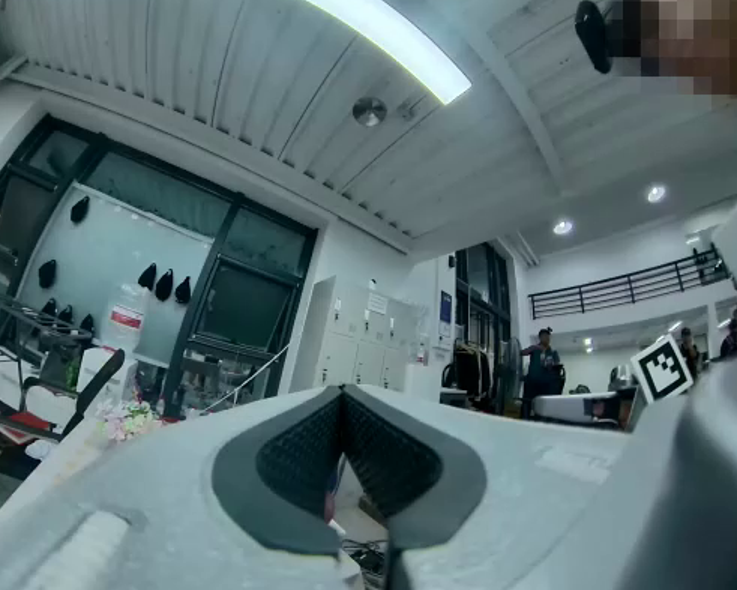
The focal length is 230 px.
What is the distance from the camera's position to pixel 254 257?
2201 millimetres

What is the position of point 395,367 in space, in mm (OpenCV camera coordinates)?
(246, 647, 2013)

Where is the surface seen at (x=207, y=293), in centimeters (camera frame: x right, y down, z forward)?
(-146.2, 0.9, 178.3)

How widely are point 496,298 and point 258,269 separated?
5.73 meters

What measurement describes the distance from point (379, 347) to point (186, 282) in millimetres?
1797

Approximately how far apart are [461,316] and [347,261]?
2.94 m

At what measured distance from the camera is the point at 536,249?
251.01 inches

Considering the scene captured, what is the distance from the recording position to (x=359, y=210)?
8.271ft

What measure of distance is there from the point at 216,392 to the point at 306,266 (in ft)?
5.23

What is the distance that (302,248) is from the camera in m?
2.56

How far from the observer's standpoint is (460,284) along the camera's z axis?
4423 millimetres

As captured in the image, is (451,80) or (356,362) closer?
(451,80)

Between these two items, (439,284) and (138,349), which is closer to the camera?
(138,349)

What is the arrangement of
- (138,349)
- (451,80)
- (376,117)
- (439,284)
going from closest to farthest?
(451,80) < (376,117) < (138,349) < (439,284)

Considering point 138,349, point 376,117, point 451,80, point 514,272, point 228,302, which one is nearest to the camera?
point 451,80

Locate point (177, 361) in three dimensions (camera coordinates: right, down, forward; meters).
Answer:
(-1.538, 0.582, 1.470)

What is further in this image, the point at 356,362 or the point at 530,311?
the point at 530,311

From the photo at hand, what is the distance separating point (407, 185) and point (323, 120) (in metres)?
1.02

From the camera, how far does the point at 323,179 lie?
2.17 m

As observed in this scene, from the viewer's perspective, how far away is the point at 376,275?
2663mm

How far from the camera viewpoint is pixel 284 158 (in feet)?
6.30

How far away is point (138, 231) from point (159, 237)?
0.21 meters

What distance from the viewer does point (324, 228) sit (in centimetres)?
239.4
